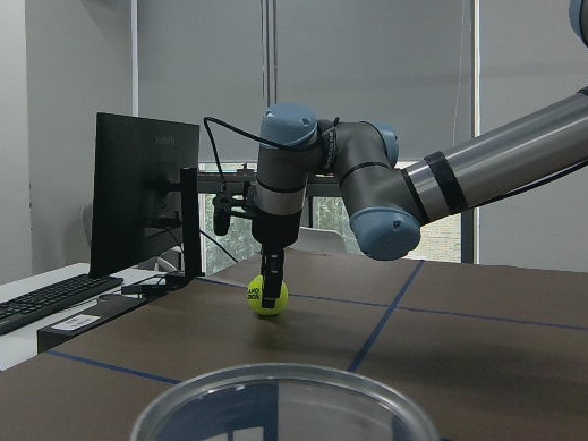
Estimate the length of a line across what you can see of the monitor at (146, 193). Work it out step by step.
True size ~ 31.0 cm
Endpoints: (145, 260), (149, 119)
Apparent size = sqrt((149 - 145)**2 + (260 - 119)**2) = 141 px
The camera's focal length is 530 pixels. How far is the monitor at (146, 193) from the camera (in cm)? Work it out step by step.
Depth = focal length * true size / apparent size = 530 * 31.0 / 141 = 116.5 cm
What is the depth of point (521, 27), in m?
2.196
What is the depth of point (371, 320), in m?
0.840
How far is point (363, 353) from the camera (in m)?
0.706
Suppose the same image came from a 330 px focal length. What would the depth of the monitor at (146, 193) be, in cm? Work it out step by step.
Depth = focal length * true size / apparent size = 330 * 31.0 / 141 = 72.6 cm
